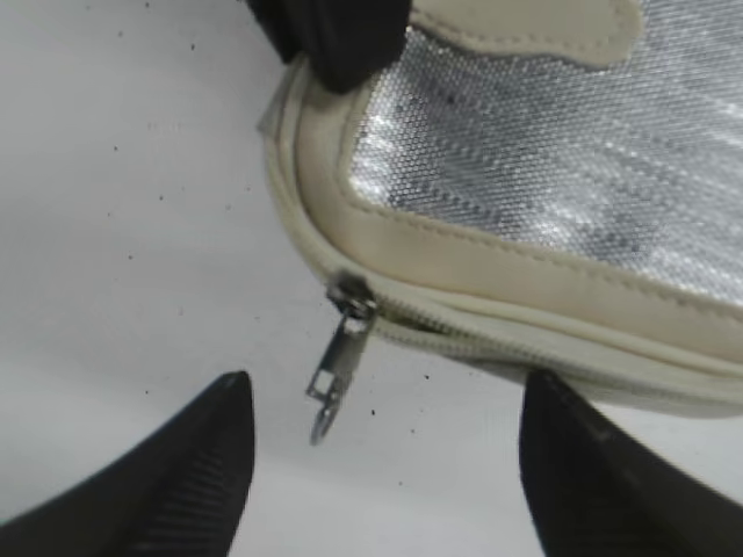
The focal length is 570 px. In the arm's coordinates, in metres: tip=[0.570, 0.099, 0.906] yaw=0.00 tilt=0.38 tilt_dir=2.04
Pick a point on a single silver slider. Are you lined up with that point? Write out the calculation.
Single silver slider: pixel (351, 290)
Spot straight below the gripper: (431, 323)
Offset right in the picture ≈ -0.006 m
Offset up in the picture ≈ 0.025 m
Picture right, in the arm's axes = (cos(yaw), sin(yaw)) = (cos(0.00), sin(0.00)) = (1.000, 0.000)
Picture up, in the arm's axes = (-sin(yaw), cos(yaw)) = (0.000, 1.000)
Move = offset right * picture right + offset up * picture up = -0.006 * (1.000, 0.000) + 0.025 * (0.000, 1.000) = (-0.006, 0.025) m
Target = tip + move = (0.570, 0.099) + (-0.006, 0.025) = (0.564, 0.124) m
Distance to move = sqrt((-0.006)^2 + 0.025^2) = 0.026 m
Lined up (within 0.02 m)? 0.026 >= 0.02, so no
